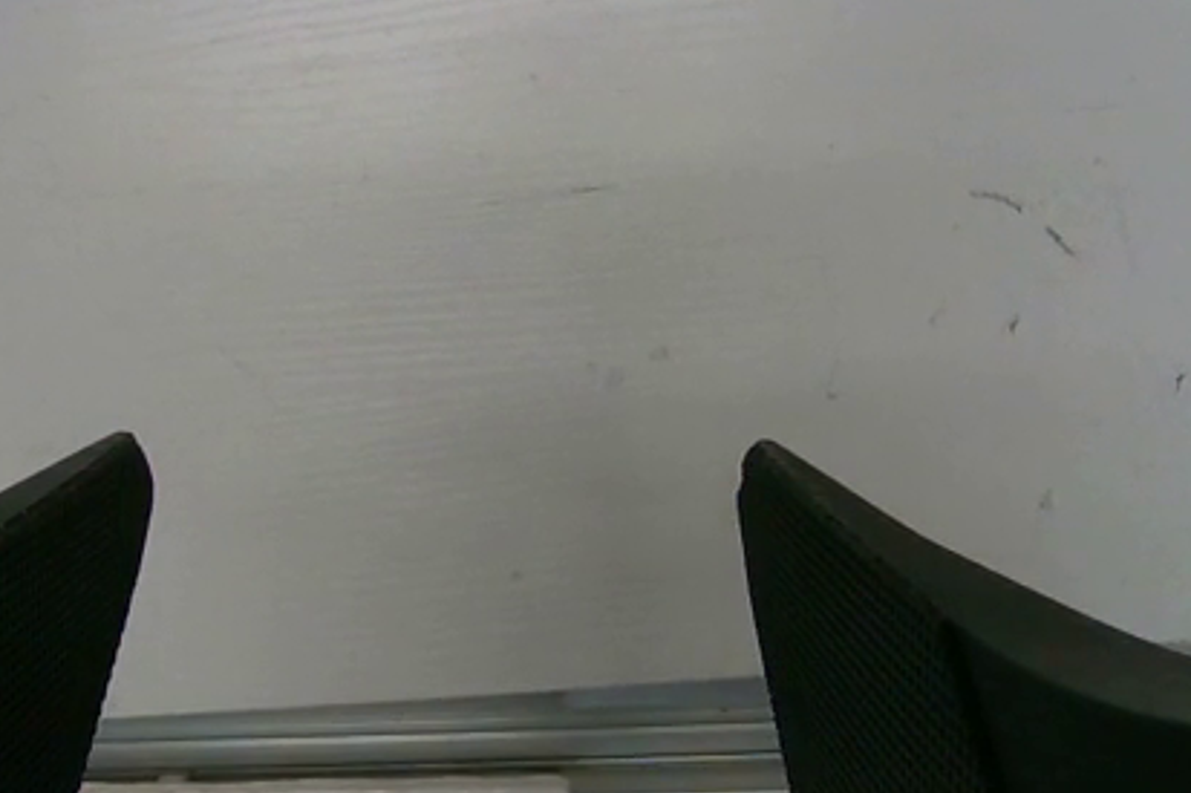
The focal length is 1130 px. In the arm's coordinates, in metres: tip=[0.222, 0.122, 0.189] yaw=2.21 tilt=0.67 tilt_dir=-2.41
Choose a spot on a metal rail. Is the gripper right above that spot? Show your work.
Metal rail: at (434, 731)
Going straight down, the gripper lands at: (514, 261)
Error right in the image ≈ -0.026 m
Error up in the image ≈ -0.155 m
Image right, in the arm's axes = (cos(yaw), sin(yaw)) = (cos(2.21), sin(2.21)) = (-0.597, 0.803)
Image up, in the arm's axes = (-sin(yaw), cos(yaw)) = (-0.803, -0.597)
Move = error right · image right + error up · image up = -0.026 · (-0.597, 0.803) + (-0.155) · (-0.803, -0.597) = (0.140, 0.072) m
Goal = tip + move = (0.222, 0.122) + (0.140, 0.072) = (0.362, 0.194) m
Distance to move = √(0.140² + 0.072²) = 0.157 m
Lined up (within 0.02 m)? 0.157 ≥ 0.02, so no
